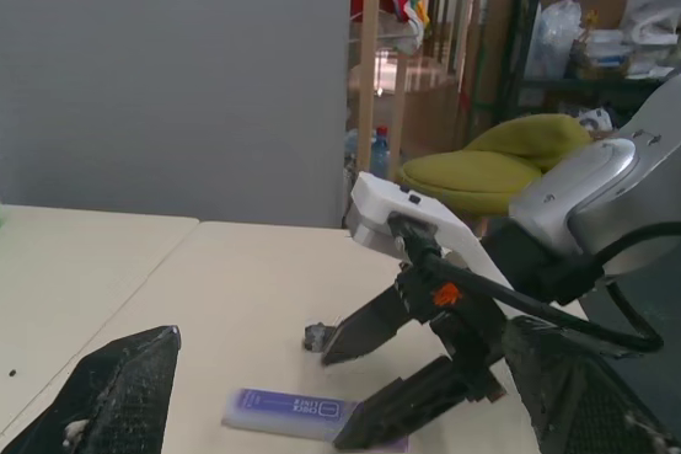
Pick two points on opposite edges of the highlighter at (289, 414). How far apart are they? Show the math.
Real size ≈ 2.5 cm
Edge pixels: (286, 436), (292, 396)
Size in pixels = √((292 − 286)² + (436 − 396)²) = 40 px
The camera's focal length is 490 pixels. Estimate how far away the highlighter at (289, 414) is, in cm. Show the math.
Distance from the camera = focal length × real size / size in pixels = 490 × 2.5 / 40 = 30.6 cm
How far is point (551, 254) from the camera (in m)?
0.235
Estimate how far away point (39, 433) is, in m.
0.063
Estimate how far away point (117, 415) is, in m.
0.070
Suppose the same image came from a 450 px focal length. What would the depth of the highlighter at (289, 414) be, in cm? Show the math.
Distance from the camera = focal length × real size / size in pixels = 450 × 2.5 / 40 = 28.1 cm
